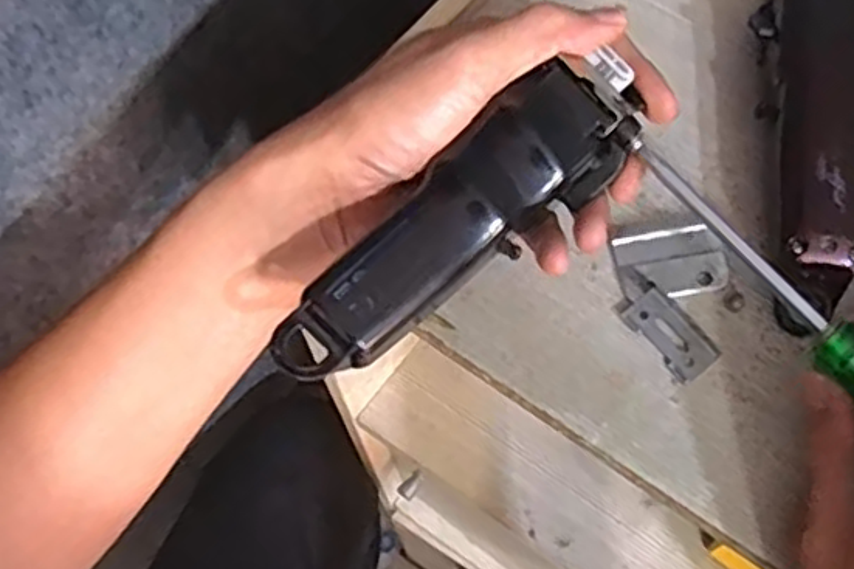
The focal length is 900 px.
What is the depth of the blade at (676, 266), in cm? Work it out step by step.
Opposite edges: (613, 267), (727, 258)
Physical span ~ 4.9 cm
Span in pixels = sqrt((727 - 613)**2 + (267 - 258)**2) = 114 px
Distance = focal length * physical span / span in pixels = 900 * 4.9 / 114 = 38.7 cm
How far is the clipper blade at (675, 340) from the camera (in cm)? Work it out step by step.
Opposite edges: (635, 295), (704, 372)
Physical span ~ 4.3 cm
Span in pixels = sqrt((704 - 635)**2 + (372 - 295)**2) = 103 px
Distance = focal length * physical span / span in pixels = 900 * 4.3 / 103 = 37.6 cm
